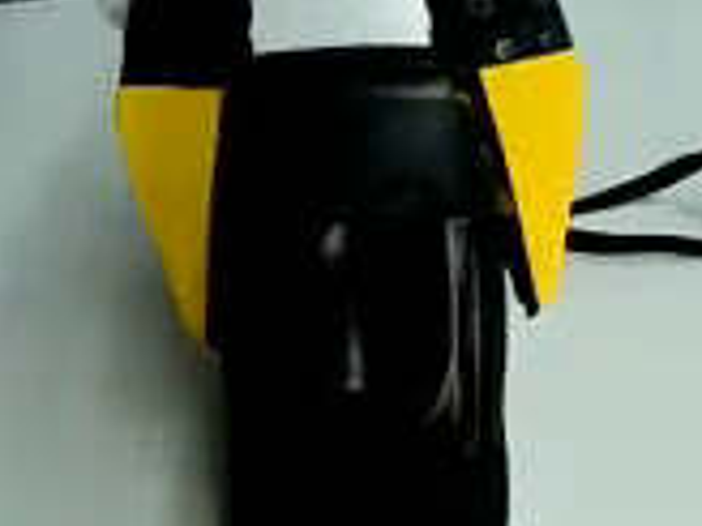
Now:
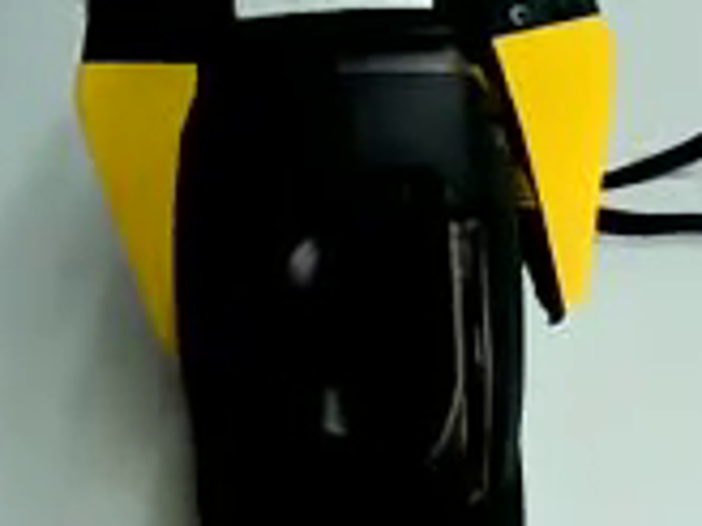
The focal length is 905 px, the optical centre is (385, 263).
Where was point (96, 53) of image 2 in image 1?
[132, 78]
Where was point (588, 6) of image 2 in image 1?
[564, 42]
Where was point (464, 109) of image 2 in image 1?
[456, 128]
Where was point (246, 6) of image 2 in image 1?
[262, 40]
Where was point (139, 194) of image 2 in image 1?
[164, 204]
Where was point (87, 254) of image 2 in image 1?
[99, 268]
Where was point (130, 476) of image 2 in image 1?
[151, 467]
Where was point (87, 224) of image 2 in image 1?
[98, 241]
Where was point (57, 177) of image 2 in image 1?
[68, 198]
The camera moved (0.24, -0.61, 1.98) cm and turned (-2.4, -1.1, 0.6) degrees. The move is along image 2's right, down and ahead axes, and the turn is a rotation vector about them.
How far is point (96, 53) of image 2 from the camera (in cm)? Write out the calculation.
Same point in image 1: (132, 78)
Lens distortion: too large to triangulate
Depth by eye: about 14.4 cm
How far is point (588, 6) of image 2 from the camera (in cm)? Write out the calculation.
Same point in image 1: (564, 42)
Lens distortion: too large to triangulate
Depth by eye: about 14.4 cm
